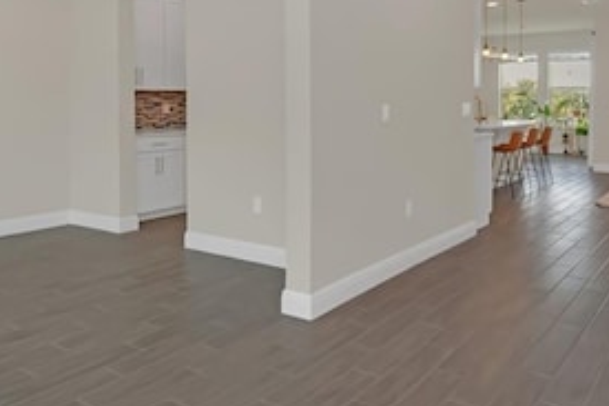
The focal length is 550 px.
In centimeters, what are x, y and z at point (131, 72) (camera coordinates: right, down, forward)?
(-173, -135, 550)

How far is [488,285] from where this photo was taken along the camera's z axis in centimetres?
398

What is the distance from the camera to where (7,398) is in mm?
2686

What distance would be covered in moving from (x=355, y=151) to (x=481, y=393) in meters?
1.69

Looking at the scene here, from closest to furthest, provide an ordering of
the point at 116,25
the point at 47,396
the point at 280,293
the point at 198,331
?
the point at 47,396 → the point at 198,331 → the point at 280,293 → the point at 116,25

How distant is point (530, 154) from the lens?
412 inches

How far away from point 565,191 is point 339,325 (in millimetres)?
5614

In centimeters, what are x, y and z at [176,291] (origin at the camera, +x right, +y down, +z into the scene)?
(-86, 56, 397)

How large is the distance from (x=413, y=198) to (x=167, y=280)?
1.95 m

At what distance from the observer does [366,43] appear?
367cm

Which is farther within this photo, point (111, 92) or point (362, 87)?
point (111, 92)

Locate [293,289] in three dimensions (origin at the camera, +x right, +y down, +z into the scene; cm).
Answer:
(-6, 50, 354)

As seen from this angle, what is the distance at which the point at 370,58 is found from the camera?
3.73 meters

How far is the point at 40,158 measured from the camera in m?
5.78

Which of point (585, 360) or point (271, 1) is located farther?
point (271, 1)

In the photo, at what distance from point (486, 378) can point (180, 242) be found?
127 inches

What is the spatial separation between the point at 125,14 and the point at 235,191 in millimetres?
2223

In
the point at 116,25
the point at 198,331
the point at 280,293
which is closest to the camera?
the point at 198,331

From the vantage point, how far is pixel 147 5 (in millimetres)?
5873

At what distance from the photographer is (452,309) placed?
11.7ft

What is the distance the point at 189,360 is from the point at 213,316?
0.57 meters

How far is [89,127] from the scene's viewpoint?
5.75 meters

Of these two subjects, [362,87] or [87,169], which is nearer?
[362,87]
